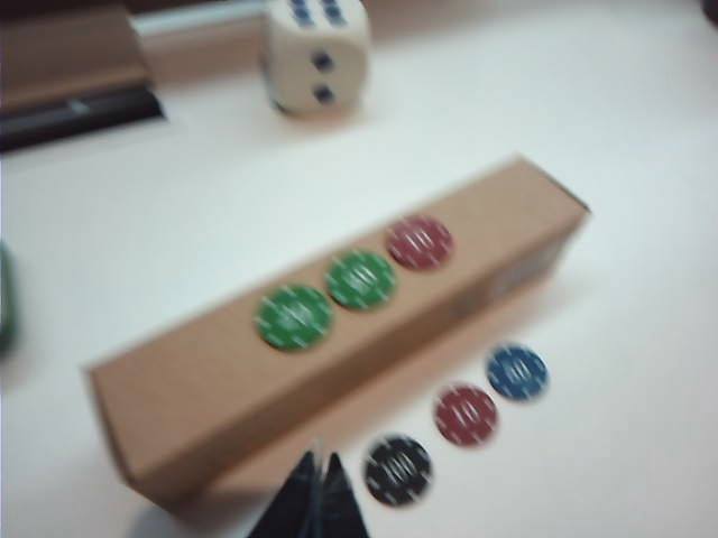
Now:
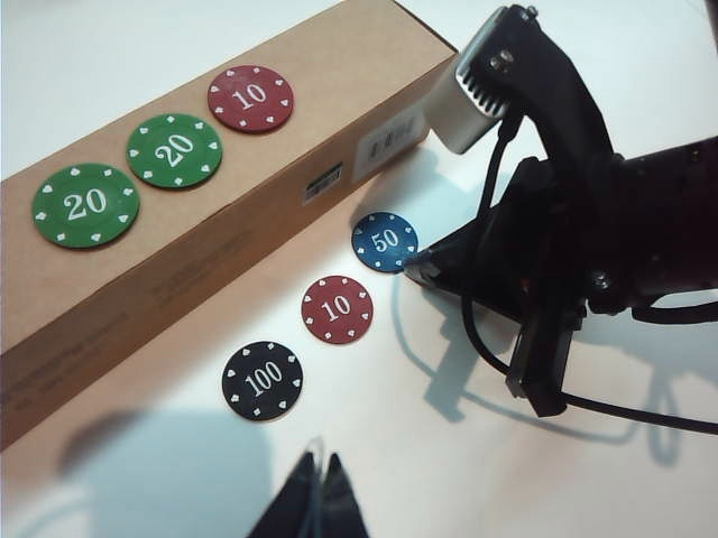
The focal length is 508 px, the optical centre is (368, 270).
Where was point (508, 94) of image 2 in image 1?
moved
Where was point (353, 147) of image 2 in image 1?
[495, 283]
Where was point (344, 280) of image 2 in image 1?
[475, 393]
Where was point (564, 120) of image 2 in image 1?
moved
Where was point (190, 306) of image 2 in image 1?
[346, 398]
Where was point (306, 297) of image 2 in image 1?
[441, 402]
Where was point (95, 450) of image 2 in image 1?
hidden
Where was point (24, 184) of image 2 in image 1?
[249, 295]
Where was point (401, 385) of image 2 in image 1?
[519, 498]
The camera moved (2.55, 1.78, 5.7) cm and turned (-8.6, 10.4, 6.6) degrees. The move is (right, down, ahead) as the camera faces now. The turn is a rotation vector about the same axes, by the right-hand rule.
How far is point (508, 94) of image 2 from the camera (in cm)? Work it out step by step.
Same point in image 1: it moved, so can't triangulate
Estimated depth ≈ 17.6 cm
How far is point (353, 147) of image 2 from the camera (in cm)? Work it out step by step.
Same point in image 1: (495, 283)
Lens distortion: small
With the camera's turn undone = (495, 283) rotated by (8.6, -10.4, -6.6) degrees = (397, 198)
Shift in y = 198 − 147 = 51 px
Pixels from centre = 198 − 270 = -72 px
Depth = (focal length × move down − pixels from centre × move ahead) ÷ shift = (508 × 1.78 − (-72) × 5.7) ÷ 51 = (904.24 − (-410.4)) ÷ 51 = 1314.64 ÷ 51 = 25.8 cm
